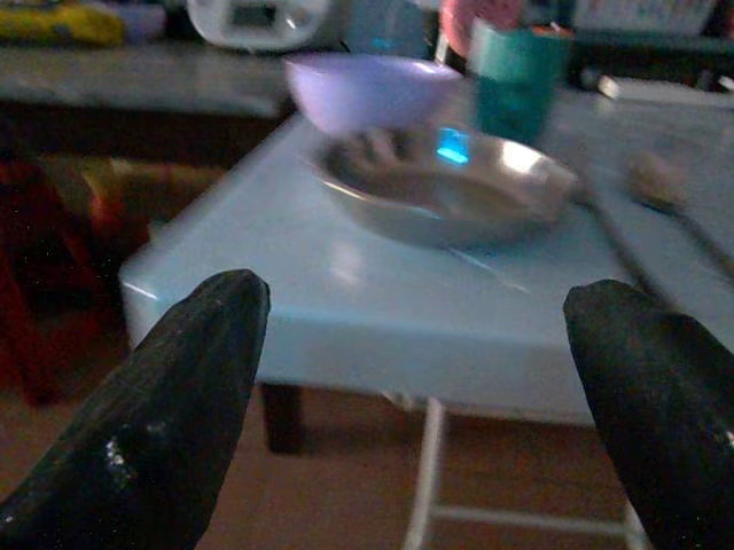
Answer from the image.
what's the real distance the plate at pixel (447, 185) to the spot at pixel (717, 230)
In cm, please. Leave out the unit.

16.2

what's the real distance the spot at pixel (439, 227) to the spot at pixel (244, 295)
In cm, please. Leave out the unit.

13.4

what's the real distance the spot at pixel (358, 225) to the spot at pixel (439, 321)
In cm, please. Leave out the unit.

8.8

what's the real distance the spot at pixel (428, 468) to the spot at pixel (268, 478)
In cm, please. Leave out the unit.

34.2

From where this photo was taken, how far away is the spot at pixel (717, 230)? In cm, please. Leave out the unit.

27.3

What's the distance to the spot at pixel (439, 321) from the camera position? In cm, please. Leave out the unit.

18.2

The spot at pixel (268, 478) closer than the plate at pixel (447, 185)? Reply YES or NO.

NO.

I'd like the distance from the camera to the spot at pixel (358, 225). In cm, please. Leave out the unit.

24.9

